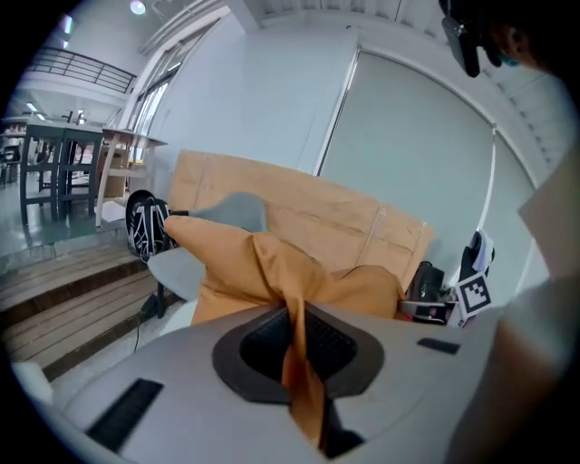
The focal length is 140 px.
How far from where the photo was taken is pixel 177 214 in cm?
56.7

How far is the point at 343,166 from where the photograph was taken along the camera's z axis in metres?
0.880

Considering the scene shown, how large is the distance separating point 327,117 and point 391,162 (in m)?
0.558

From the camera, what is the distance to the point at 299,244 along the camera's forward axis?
0.816 m

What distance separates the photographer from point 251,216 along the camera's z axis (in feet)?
2.473

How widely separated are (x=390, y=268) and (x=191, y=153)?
1679 mm

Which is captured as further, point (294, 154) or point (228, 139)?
point (228, 139)

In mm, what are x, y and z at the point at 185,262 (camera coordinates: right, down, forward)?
(-487, 138, 531)

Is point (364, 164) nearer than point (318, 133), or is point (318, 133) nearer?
point (318, 133)

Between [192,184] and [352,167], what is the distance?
121.9 centimetres

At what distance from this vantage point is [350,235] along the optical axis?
0.748 metres

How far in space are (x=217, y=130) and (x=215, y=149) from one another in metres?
0.184

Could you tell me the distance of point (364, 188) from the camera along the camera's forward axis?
34.55 inches

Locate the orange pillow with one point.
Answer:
(271,272)

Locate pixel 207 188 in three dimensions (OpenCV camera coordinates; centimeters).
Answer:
(-60.9, -32.7, 88.5)

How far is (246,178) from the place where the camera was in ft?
2.693

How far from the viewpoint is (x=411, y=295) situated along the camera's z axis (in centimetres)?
79.4
